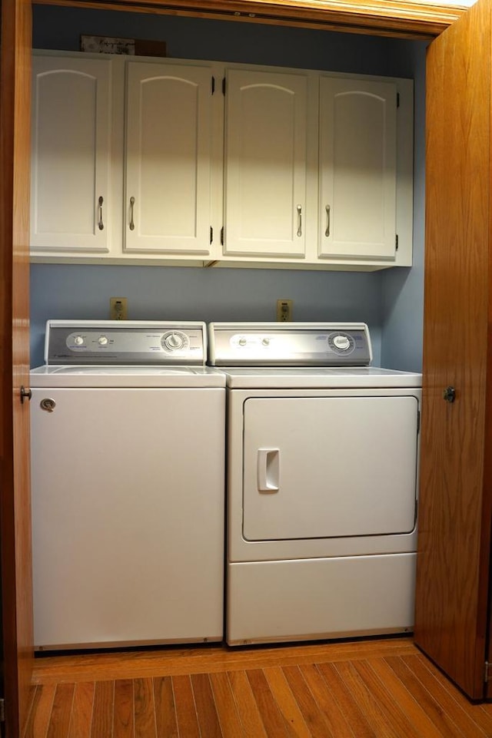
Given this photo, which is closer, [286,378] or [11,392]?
[11,392]

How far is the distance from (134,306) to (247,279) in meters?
0.52

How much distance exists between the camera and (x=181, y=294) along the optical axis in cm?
286

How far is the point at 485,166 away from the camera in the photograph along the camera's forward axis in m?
1.90

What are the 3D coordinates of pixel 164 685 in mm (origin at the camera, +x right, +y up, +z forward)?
(-255, -996, 2039)

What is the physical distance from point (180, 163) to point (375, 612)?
184cm

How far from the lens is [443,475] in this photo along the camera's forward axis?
215 cm

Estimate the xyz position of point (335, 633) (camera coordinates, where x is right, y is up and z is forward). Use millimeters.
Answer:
(323, -954, 2338)

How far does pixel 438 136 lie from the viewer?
215cm

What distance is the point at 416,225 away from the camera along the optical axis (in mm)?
2715

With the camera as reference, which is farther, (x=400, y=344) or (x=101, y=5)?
(x=400, y=344)

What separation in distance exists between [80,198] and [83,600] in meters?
1.46

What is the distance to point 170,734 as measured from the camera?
1791 millimetres

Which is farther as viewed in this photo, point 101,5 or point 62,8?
point 62,8

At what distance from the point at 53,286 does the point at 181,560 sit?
4.23 feet

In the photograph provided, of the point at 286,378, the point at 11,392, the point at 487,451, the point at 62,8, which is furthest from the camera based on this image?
the point at 62,8

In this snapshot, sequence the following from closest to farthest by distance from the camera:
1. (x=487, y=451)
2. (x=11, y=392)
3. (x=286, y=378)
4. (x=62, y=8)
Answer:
(x=11, y=392) → (x=487, y=451) → (x=286, y=378) → (x=62, y=8)

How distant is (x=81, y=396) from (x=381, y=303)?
5.10ft

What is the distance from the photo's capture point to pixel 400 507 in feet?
7.79

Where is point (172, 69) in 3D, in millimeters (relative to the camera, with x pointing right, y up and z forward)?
(-282, 1152, 2490)

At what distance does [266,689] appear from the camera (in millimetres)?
2018

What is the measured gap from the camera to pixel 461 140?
202 centimetres

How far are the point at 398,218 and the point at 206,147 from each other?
0.85 metres
